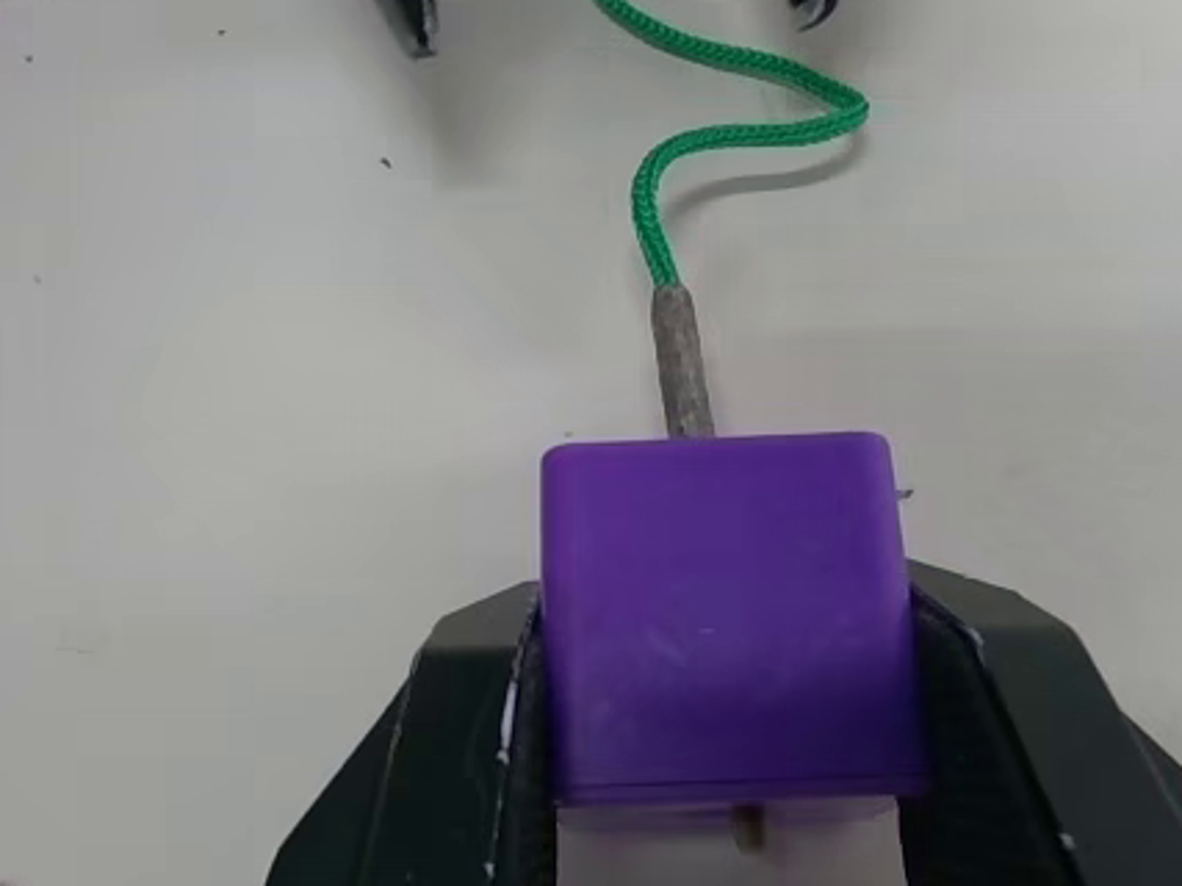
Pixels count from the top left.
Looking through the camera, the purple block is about 8.4 cm away.
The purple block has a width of 2.8 cm.
